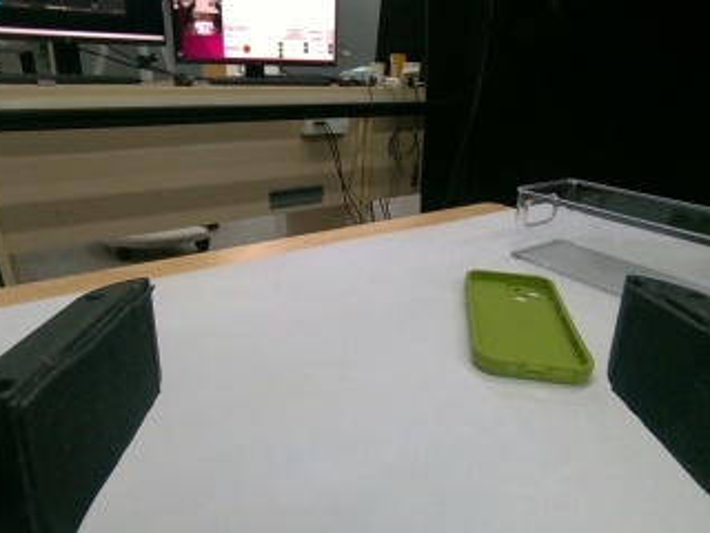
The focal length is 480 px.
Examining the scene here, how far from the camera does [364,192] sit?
71.54 inches

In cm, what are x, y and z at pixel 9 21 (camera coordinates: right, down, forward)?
(-102.1, -72.7, 136.3)

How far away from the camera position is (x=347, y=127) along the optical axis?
1.674 meters

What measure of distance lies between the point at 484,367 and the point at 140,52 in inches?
71.12

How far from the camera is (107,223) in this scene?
1.366 metres

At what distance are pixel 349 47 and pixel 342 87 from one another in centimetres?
142.1

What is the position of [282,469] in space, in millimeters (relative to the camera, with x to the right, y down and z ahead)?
(-36, 99, 234)

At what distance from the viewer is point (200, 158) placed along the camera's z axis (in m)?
1.450

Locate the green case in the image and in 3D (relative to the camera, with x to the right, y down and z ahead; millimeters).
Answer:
(524, 325), at (131, 45, 379)

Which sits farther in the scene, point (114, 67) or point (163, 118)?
point (114, 67)

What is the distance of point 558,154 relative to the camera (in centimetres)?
125.1

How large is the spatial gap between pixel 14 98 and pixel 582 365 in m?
1.319

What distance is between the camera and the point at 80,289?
45.0 cm

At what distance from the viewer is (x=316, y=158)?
1.677 m

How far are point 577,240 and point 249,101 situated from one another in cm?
119.6

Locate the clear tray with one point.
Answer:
[660, 227]

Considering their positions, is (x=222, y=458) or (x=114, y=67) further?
(x=114, y=67)

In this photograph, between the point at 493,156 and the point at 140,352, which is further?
the point at 493,156

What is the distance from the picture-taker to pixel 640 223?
16.57 inches
